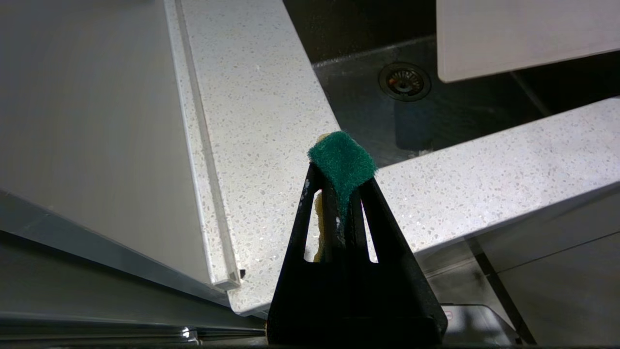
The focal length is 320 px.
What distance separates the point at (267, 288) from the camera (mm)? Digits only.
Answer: 294
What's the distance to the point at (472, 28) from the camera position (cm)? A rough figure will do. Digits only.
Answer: 38
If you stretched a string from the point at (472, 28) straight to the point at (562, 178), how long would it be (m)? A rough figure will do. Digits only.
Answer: 0.20
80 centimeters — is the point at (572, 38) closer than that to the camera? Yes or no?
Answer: Yes
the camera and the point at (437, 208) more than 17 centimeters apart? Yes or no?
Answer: Yes
